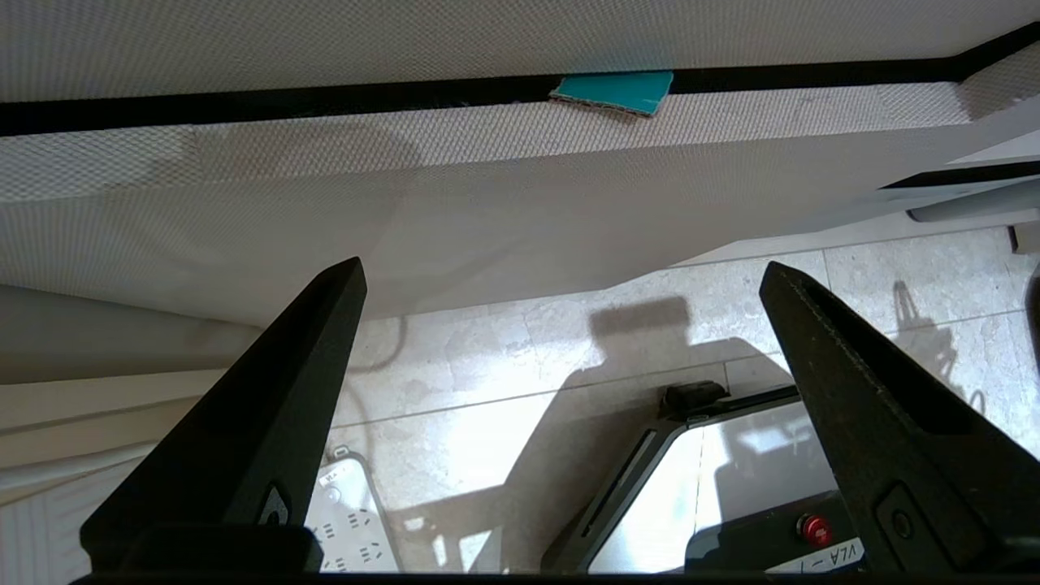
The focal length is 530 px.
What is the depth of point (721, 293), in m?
0.769
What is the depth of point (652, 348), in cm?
75.6
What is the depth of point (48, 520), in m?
0.354
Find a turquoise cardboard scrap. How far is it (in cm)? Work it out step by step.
Position in the image: (630, 92)
Endpoints: (552, 98), (666, 93)
Apparent size = sqrt((666 - 552)^2 + (98 - 93)^2) = 114 px
Actual size ≈ 3.2 cm
Depth = focal length * actual size / apparent size = 530 * 3.2 / 114 = 14.9 cm
